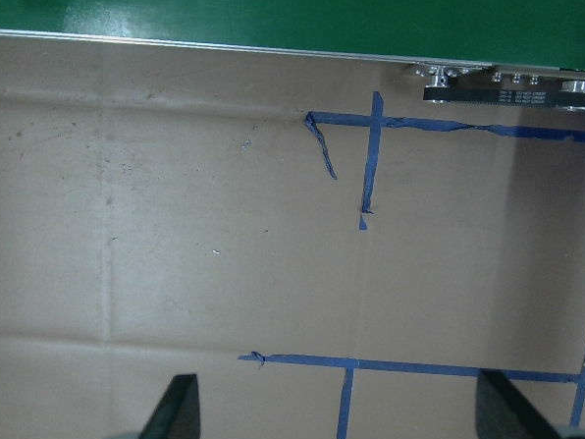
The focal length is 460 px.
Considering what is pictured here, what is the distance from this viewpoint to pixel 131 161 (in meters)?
0.432

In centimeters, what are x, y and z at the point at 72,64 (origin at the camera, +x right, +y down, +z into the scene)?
(-20.0, -14.1, 41.7)

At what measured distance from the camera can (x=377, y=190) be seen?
430 millimetres

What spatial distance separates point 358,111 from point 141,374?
34.1 centimetres

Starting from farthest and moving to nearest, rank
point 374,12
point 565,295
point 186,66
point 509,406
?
point 565,295
point 186,66
point 374,12
point 509,406

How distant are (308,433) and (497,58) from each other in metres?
0.397

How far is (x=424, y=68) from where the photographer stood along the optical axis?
36.3cm

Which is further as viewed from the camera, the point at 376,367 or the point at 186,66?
the point at 376,367

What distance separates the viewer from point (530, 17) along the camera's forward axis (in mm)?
332

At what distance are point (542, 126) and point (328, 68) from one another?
20.3 cm

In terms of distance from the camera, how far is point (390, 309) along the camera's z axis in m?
0.451

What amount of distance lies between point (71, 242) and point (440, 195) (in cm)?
35.8

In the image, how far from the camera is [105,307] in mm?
460

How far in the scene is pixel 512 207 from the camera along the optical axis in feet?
1.407

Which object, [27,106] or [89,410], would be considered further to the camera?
[89,410]

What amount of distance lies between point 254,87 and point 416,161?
0.164 meters

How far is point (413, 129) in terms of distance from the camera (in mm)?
418

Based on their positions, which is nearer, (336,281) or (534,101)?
(534,101)

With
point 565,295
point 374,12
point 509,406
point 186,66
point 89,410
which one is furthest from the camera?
point 89,410

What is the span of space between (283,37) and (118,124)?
7.18 inches

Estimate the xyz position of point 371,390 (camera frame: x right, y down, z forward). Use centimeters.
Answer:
(8.1, 17.6, 46.8)

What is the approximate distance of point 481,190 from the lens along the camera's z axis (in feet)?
1.400

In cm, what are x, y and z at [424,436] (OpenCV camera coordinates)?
(13.8, 22.8, 47.6)
